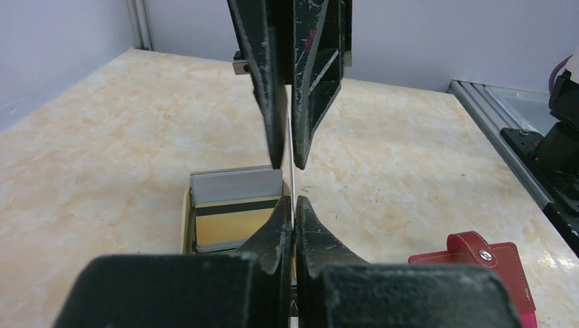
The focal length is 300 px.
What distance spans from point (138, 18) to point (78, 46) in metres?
0.190

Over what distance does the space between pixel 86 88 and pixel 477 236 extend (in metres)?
0.577

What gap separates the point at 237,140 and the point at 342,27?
27.7cm

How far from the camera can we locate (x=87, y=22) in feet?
1.669

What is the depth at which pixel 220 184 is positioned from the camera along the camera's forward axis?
27.9cm

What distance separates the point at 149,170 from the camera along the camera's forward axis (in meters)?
0.351

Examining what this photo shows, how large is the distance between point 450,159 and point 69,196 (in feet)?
1.615

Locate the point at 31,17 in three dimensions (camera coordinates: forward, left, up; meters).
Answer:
(0.404, 0.363, 0.202)

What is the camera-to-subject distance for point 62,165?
0.339 m

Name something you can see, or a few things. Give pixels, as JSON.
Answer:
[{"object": "thin plastic credit card", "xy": [291, 181]}]

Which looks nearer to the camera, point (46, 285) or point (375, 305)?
point (375, 305)

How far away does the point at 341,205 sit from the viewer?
13.55 inches

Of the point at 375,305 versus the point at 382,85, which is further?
the point at 382,85

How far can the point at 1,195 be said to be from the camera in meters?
0.299

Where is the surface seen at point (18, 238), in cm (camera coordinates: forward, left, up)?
(26.5, 25.0, -6.8)

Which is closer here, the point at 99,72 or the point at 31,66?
the point at 31,66

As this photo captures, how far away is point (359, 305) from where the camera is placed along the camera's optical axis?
0.030 meters

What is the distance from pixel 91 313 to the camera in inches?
1.16
